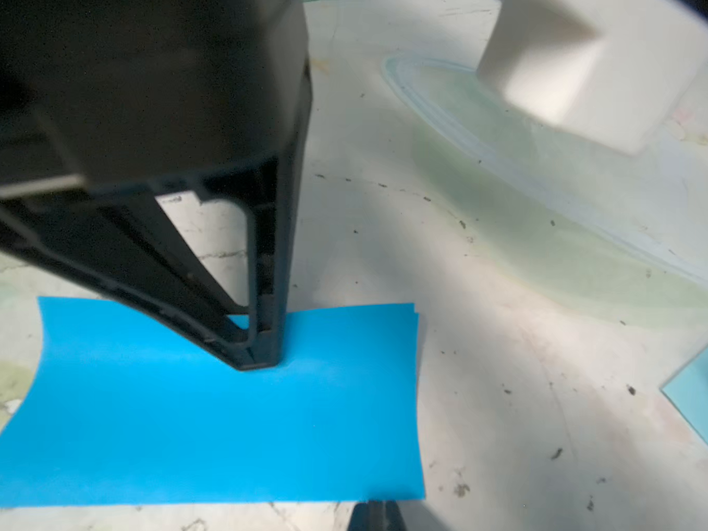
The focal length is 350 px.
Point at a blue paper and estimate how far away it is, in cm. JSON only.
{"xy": [138, 424], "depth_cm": 10.6}
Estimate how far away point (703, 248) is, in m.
0.184
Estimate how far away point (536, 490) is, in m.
0.112
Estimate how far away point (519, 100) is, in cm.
6.7
